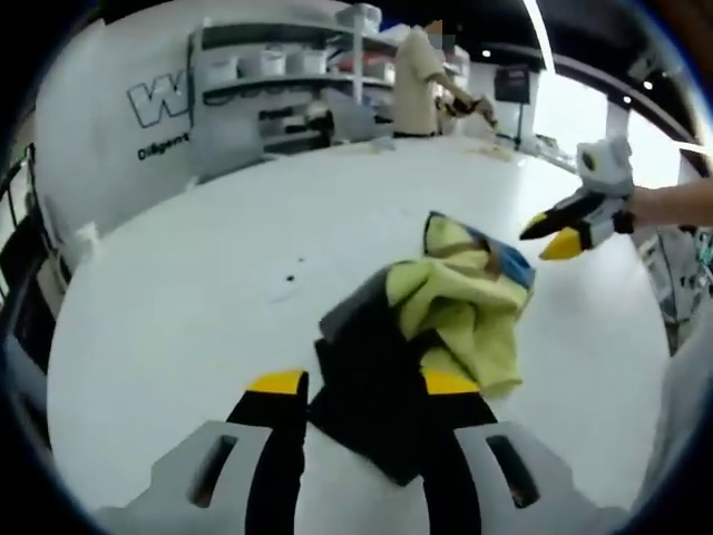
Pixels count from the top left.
How far into the scene is the spot at pixel (198,217), counting from the camera? Tell me briefly. 19.4 inches.
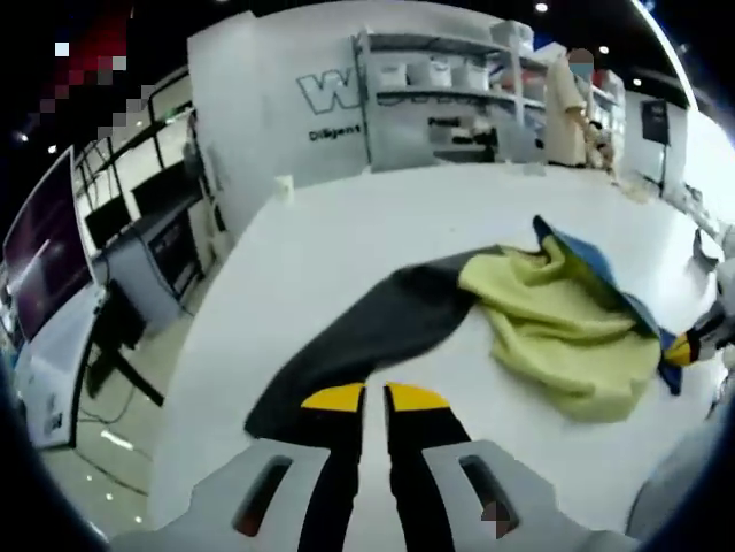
How far into the scene is the spot at pixel (325,311), counting from the camera? Tell me briefly. 12.7 inches.
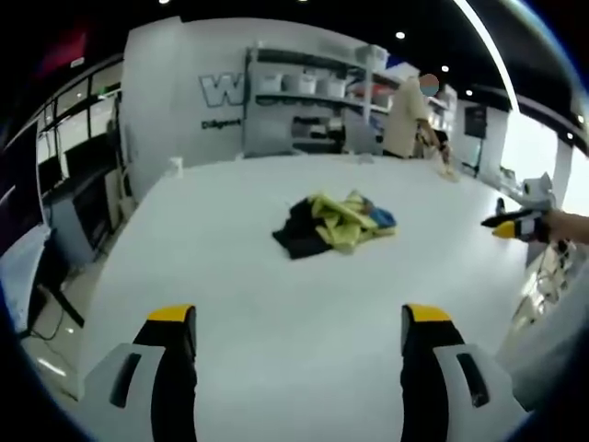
How far into the scene is the spot at pixel (354,149), counting from the camera? Tell me briefly. 91.7 inches.
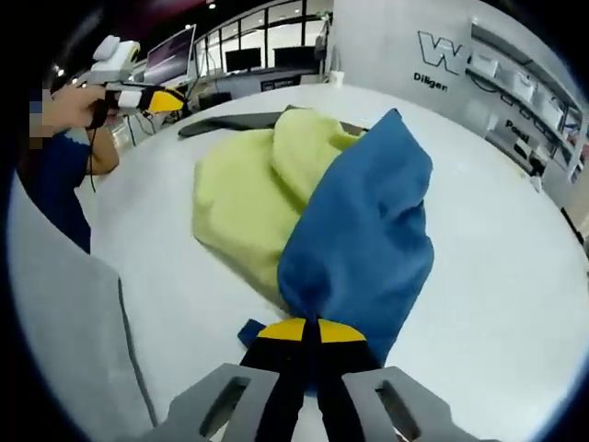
How far into the scene is the spot at pixel (238,317), counting from the camera? Tell me briefly. 4.9 inches.
